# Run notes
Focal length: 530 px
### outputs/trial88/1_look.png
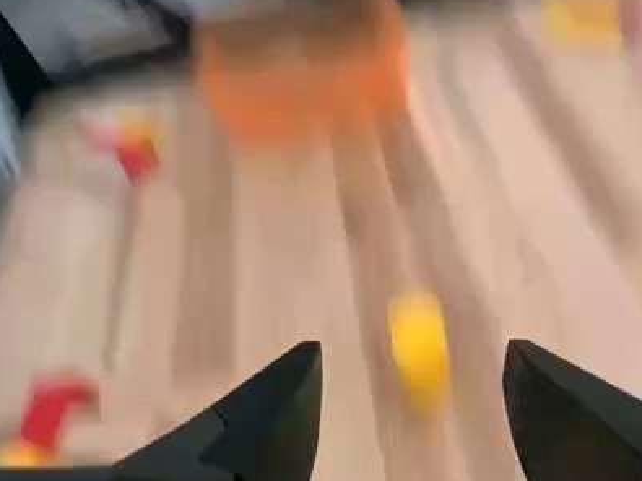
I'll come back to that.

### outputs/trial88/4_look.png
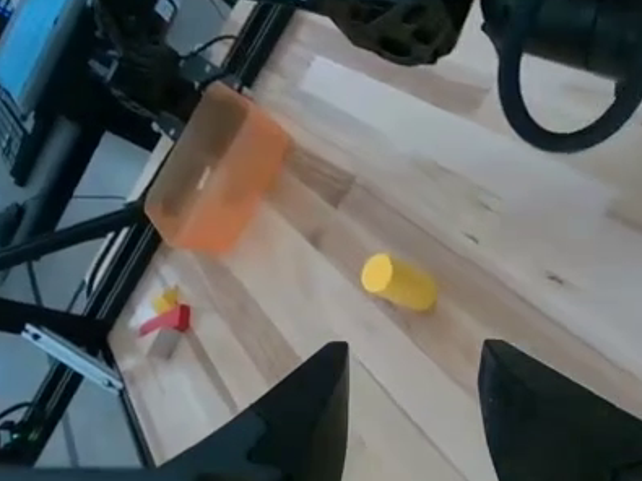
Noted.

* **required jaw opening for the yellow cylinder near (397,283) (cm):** 3.3
